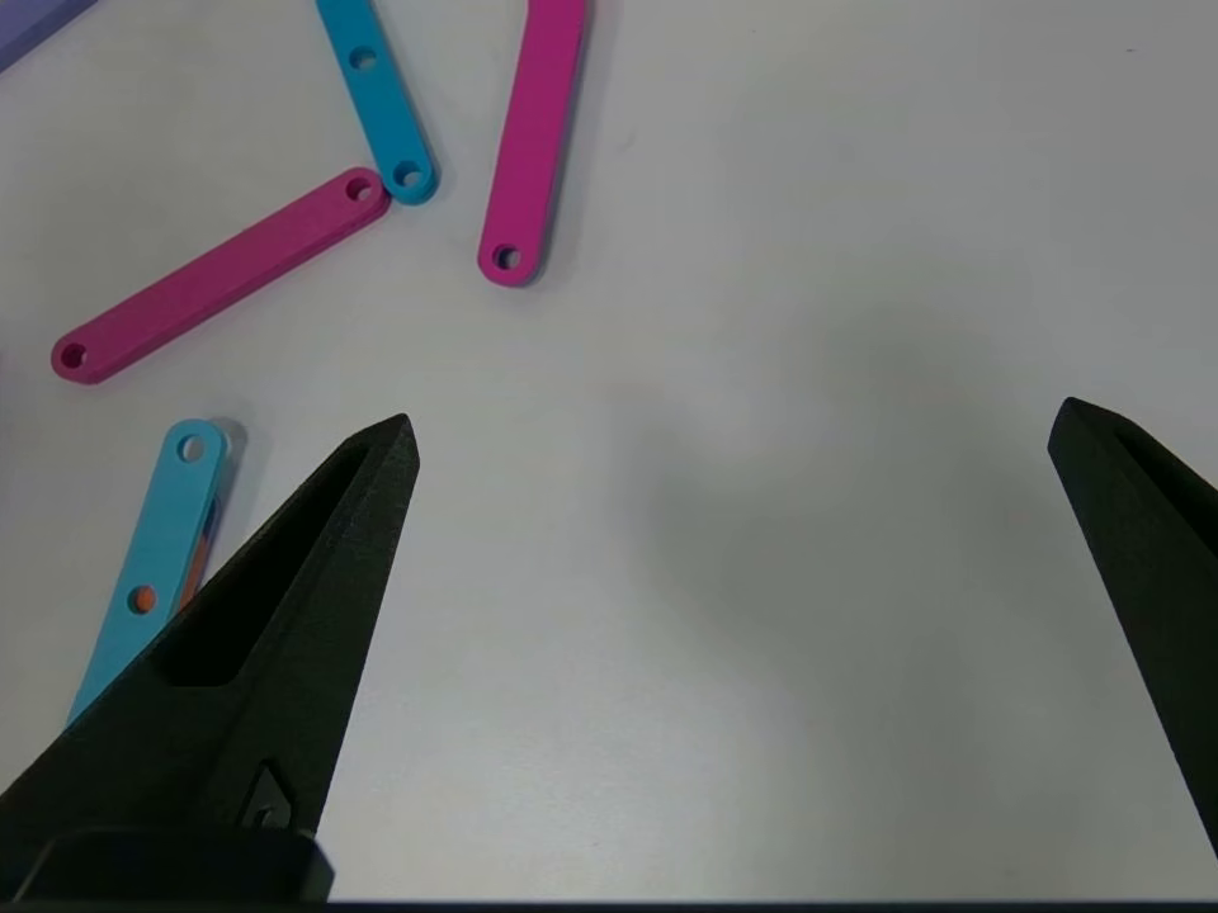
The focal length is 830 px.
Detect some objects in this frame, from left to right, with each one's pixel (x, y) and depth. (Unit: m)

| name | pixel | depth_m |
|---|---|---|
| blue plastic strip | [178, 510] | 0.263 |
| magenta plastic strip | [283, 241] | 0.284 |
| blue plastic strip | [378, 93] | 0.294 |
| magenta plastic strip | [517, 227] | 0.275 |

